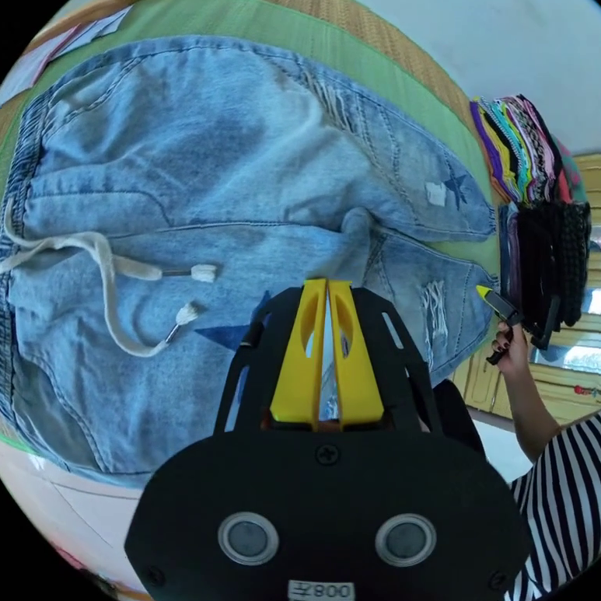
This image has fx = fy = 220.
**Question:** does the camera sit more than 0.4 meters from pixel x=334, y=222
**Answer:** No.

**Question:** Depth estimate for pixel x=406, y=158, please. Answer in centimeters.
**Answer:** Estimated at 29.8 centimeters.

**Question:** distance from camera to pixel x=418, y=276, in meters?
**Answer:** 0.312 meters.

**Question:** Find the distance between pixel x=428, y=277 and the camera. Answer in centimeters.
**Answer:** Its depth is about 32.5 centimeters.

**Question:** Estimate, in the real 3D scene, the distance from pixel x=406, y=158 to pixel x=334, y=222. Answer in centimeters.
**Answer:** Approximately 23.4 centimeters.

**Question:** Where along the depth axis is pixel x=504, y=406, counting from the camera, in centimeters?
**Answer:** The camera is 112.8 centimeters from pixel x=504, y=406.

